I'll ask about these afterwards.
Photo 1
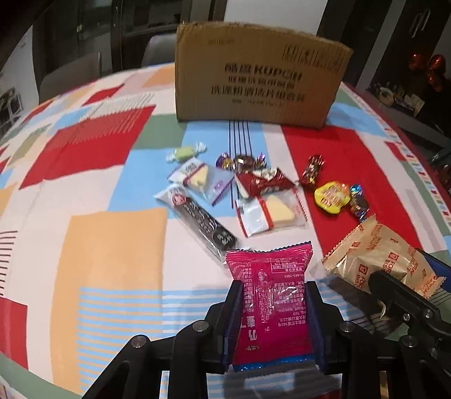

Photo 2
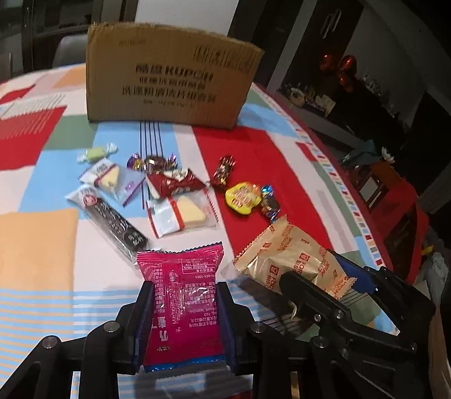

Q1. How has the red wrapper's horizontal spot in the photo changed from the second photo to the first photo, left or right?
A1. right

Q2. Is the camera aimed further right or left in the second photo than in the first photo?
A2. right

